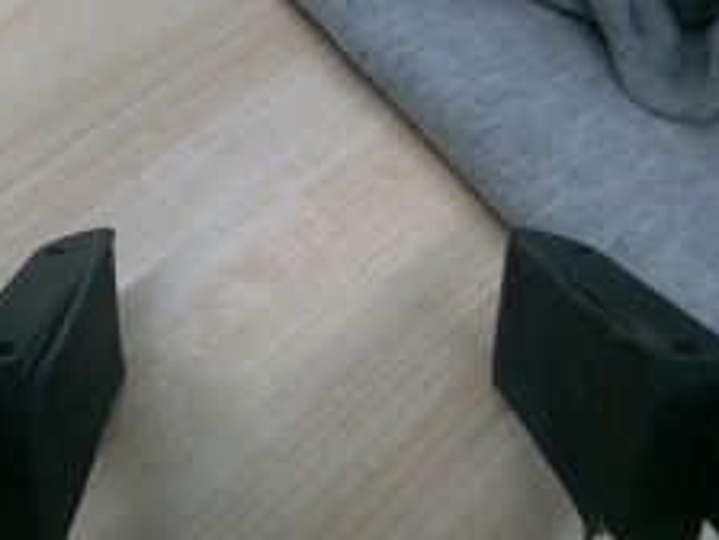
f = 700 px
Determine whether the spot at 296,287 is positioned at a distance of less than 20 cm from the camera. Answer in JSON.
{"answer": true}
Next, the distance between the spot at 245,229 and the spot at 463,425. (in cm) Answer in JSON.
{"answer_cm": 5}
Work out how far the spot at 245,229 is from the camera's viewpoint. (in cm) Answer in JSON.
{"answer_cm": 12}
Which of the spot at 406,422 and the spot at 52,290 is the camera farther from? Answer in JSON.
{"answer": "spot at 406,422"}
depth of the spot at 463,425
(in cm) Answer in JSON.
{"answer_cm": 11}
